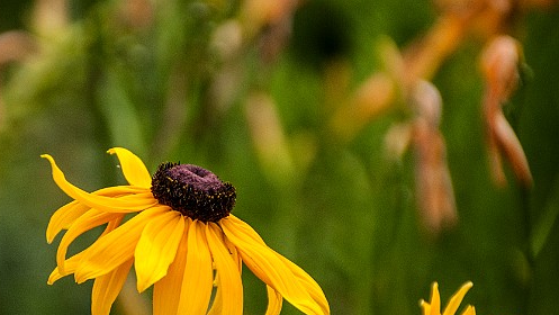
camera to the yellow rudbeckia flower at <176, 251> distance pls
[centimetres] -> It's 33.4 centimetres away.
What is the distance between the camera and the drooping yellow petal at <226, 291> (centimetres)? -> Roughly 33.0 centimetres.
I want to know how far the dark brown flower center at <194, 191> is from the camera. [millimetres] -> Somewhere near 350 millimetres.
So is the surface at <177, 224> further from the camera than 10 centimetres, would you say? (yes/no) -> Yes.
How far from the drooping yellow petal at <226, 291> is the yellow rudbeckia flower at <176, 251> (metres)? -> approx 0.014 metres
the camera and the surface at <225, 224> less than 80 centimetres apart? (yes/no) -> Yes.
